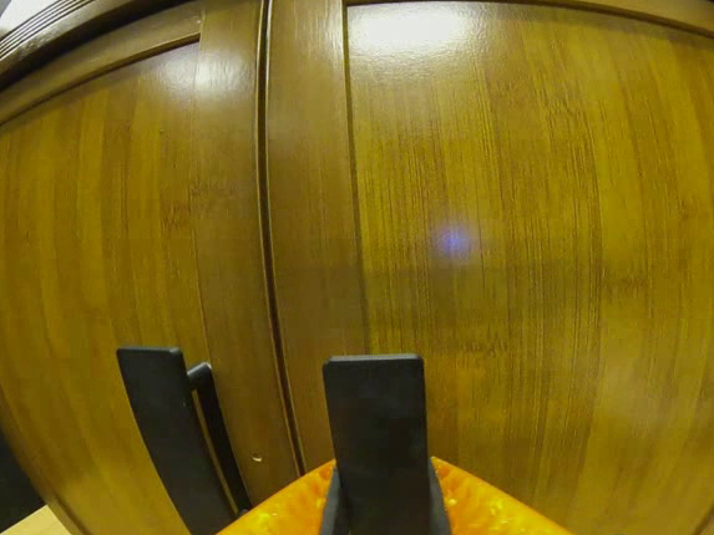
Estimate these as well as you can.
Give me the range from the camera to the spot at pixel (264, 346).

About 0.169 m.

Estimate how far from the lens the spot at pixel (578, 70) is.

Its depth is about 0.129 m.

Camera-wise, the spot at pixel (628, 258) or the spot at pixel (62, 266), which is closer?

The spot at pixel (628, 258) is nearer the lens.

